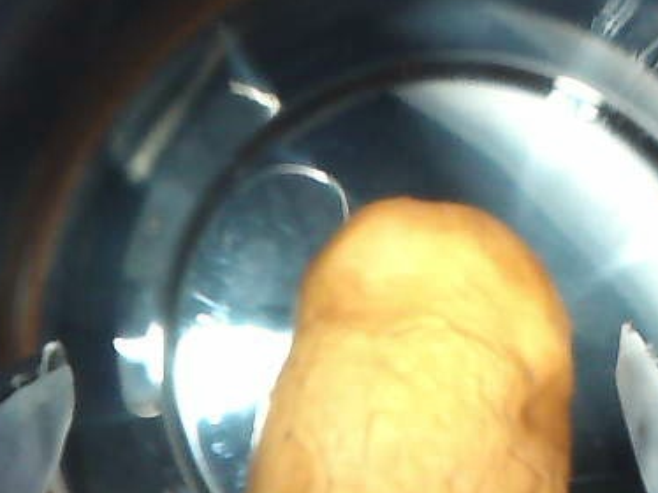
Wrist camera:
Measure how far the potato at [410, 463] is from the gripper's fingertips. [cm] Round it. About 3 centimeters.
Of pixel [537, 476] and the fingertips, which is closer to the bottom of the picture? Pixel [537, 476].
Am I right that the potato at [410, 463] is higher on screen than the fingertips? No.
